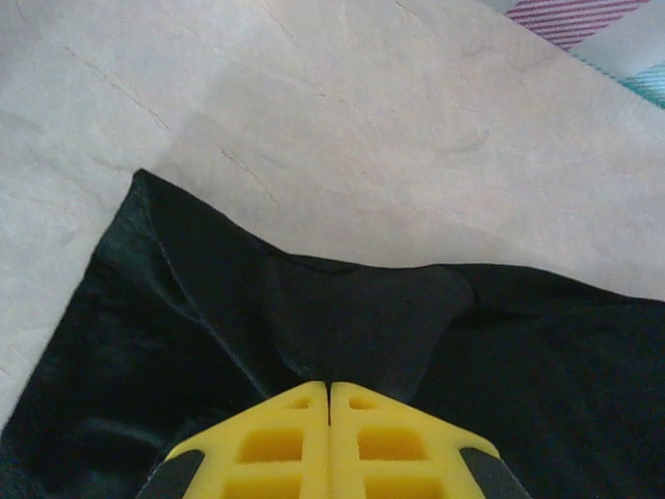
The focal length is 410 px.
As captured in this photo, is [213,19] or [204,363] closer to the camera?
[204,363]

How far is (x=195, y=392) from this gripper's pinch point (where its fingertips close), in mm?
171

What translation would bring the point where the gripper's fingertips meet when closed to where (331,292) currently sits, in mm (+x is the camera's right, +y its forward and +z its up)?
(3, 168, 9)

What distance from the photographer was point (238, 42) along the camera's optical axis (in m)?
0.27

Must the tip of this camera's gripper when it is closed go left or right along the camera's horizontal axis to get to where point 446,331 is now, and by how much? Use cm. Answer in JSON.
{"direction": "right", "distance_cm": 8.9}

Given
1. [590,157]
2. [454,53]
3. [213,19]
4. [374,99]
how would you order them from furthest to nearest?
[590,157]
[454,53]
[374,99]
[213,19]

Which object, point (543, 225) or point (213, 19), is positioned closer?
point (213, 19)

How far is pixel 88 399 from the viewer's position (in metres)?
0.22

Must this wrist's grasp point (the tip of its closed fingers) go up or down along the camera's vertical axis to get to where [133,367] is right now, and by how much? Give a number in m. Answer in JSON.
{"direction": "down", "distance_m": 0.031}

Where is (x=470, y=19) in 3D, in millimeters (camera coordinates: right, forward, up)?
(125, 353, 202)

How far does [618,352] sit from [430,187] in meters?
0.23

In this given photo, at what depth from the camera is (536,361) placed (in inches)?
13.33

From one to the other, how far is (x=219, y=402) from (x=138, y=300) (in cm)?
7.6

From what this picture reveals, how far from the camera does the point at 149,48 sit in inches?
9.83

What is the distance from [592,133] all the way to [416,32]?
217mm

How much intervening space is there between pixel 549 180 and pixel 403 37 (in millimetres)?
186

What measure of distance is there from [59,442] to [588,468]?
0.39 metres

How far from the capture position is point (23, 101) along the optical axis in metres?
0.22

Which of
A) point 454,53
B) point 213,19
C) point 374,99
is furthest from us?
point 454,53

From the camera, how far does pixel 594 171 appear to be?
0.40m

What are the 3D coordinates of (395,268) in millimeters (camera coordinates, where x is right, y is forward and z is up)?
(50, 300, -13)

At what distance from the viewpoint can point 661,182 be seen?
1.455 ft

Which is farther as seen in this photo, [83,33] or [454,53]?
[454,53]

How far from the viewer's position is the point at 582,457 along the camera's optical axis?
0.34 m

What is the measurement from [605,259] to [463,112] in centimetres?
20.9

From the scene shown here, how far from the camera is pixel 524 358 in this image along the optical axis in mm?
334

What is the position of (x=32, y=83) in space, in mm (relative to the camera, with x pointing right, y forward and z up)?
(-163, 225, 93)
